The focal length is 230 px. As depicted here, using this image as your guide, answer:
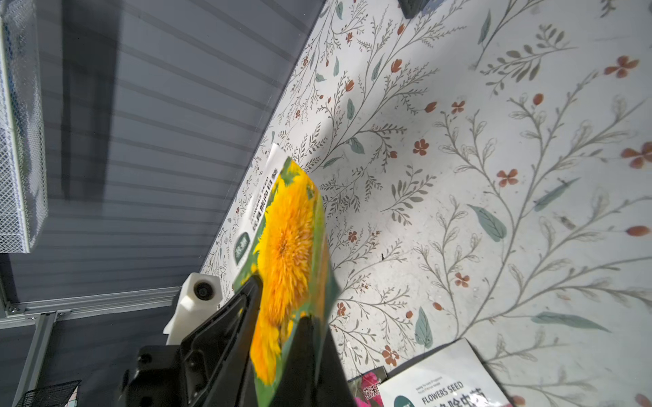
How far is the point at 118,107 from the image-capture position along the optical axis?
423mm

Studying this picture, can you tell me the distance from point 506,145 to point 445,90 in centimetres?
8.0

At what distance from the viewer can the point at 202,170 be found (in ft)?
1.901

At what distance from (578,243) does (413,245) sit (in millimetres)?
114

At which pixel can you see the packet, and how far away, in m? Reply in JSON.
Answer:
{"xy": [286, 247], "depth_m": 0.123}

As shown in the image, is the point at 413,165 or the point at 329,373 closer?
the point at 329,373

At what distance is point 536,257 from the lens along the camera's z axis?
16.7cm

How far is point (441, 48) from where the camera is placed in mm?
240

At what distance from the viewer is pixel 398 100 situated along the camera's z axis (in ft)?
0.892

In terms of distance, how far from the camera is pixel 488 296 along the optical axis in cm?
18.5

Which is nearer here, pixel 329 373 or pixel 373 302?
pixel 329 373

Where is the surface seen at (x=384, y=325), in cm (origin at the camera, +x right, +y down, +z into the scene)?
(7.6, 12.9, 25.2)

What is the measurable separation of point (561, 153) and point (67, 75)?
63.3cm

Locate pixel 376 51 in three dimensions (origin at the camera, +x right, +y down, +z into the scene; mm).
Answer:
(82, -187, 308)

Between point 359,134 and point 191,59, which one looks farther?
point 191,59

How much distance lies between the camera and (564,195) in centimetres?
16.0

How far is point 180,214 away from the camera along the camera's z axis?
64.1cm

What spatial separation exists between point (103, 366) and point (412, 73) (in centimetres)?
99.8
